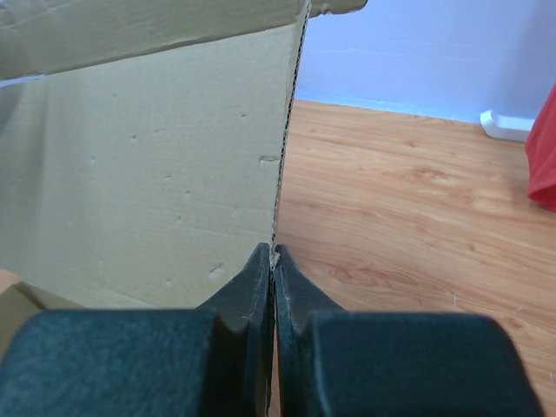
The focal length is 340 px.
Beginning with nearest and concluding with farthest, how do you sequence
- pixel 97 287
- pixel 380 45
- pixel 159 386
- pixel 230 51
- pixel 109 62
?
pixel 159 386, pixel 230 51, pixel 109 62, pixel 97 287, pixel 380 45

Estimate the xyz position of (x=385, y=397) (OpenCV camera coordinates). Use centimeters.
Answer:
(0.9, 1.6, 2.9)

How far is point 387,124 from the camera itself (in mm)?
535

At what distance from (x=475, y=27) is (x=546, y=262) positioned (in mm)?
328

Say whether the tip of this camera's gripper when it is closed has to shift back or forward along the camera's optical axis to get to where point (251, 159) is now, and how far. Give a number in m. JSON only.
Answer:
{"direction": "forward", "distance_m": 0.032}

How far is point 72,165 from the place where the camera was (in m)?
0.238

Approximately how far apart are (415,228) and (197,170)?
0.877 ft

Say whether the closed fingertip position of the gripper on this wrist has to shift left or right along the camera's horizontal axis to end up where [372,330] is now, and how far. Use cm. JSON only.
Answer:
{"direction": "right", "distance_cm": 1.6}

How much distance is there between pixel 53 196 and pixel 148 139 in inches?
4.18

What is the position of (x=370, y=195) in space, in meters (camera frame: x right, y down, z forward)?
(0.117, -0.013, 0.416)

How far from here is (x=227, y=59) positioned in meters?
0.179

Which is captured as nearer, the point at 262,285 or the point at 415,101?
the point at 262,285

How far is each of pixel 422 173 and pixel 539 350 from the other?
23.4 cm

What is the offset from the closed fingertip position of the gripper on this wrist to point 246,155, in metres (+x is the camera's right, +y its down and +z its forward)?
(-0.009, -0.047, 0.033)

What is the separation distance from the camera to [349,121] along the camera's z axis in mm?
555

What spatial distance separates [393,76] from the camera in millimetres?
547

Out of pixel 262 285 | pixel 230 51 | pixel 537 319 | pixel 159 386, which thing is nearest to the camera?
pixel 159 386

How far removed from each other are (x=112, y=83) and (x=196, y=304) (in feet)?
0.488

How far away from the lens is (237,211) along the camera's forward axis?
0.189 meters

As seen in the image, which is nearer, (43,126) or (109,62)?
(109,62)

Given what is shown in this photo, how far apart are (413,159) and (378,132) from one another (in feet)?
0.274

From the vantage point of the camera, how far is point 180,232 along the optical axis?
208 mm

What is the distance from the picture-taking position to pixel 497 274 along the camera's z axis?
0.316 metres

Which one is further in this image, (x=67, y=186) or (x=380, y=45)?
(x=380, y=45)

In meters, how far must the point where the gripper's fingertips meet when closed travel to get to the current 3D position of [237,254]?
0.046

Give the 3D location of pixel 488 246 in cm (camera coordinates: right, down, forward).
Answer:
(21.7, 4.1, 34.1)

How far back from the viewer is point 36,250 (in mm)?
271
